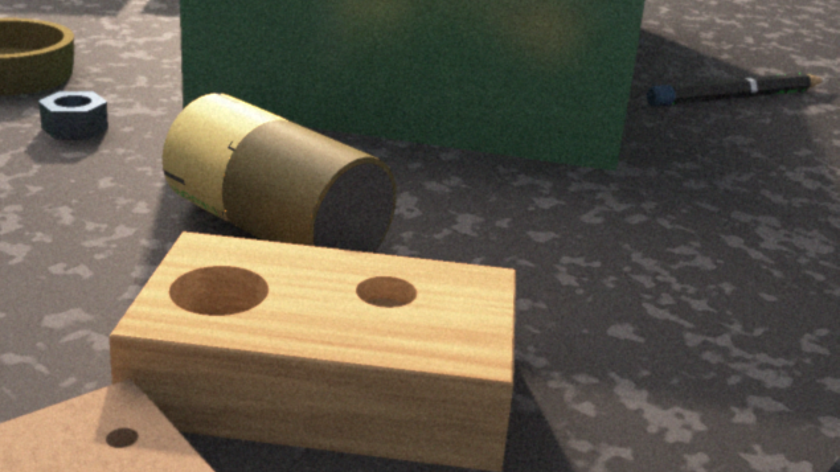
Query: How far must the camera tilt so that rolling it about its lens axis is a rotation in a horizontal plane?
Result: approx. 63°
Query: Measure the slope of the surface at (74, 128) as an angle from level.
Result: approx. 90°
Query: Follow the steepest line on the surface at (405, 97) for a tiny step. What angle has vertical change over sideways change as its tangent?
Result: approx. 90°
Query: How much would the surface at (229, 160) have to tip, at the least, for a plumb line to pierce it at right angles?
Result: approx. 58°
